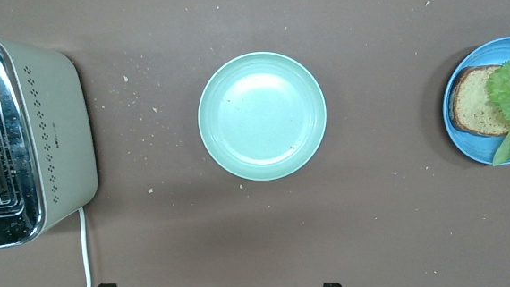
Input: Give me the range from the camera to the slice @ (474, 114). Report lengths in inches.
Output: 21.2
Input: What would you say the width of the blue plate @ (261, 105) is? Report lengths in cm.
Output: 19.8
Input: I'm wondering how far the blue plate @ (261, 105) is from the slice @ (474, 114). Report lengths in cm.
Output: 33.5
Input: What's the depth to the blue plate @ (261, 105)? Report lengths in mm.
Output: 551
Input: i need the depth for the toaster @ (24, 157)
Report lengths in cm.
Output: 38.5
